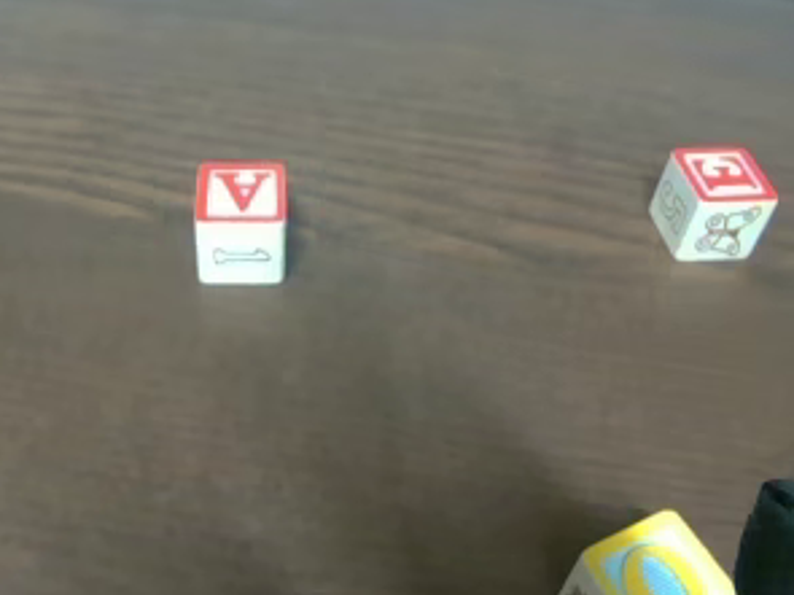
- Is the cube near (238, 189) less than 5 centimeters wide from edge to edge?
Options: Yes | No
- Yes
- Is it left or right that the cube near (238, 189) needs to move in order to be horizontally centred in the image?
Options: left | right
- right
